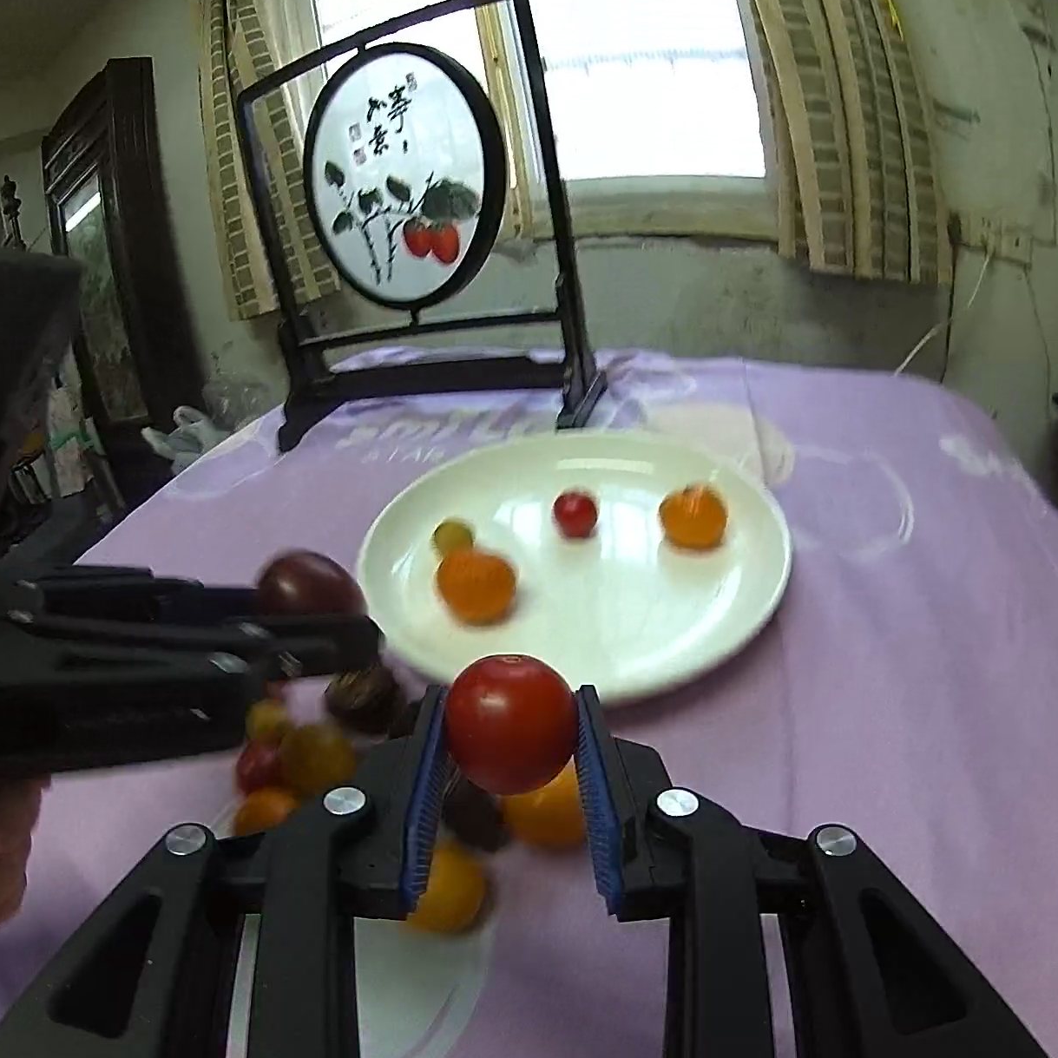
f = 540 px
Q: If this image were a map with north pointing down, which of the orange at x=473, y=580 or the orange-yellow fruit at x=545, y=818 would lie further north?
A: the orange-yellow fruit
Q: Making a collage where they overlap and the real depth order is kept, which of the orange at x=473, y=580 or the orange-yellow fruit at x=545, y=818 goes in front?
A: the orange-yellow fruit
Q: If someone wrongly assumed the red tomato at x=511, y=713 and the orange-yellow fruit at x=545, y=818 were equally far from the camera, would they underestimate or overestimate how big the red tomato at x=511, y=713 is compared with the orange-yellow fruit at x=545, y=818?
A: overestimate
